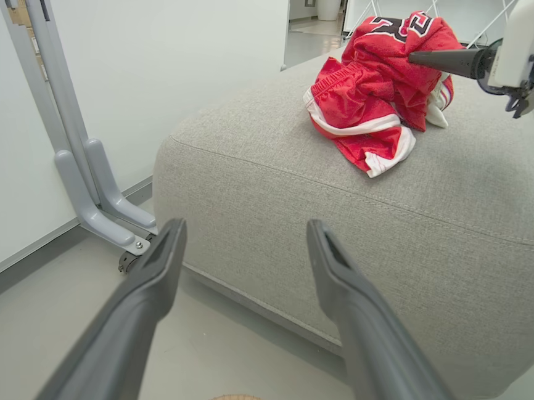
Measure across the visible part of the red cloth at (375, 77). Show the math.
Real span ≈ 12.3 cm
Edges: (342, 54), (426, 111)
Span in pixels = sqrt((426 - 342)^2 + (111 - 54)^2) = 102 px
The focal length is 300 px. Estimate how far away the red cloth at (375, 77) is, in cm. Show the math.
Depth = focal length * real span / span in pixels = 300 * 12.3 / 102 = 36.2 cm
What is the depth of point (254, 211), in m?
0.380
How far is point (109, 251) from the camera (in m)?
0.704
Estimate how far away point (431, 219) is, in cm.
29.8
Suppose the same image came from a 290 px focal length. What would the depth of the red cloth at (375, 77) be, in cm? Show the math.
Depth = focal length * real span / span in pixels = 290 * 12.3 / 102 = 35.0 cm
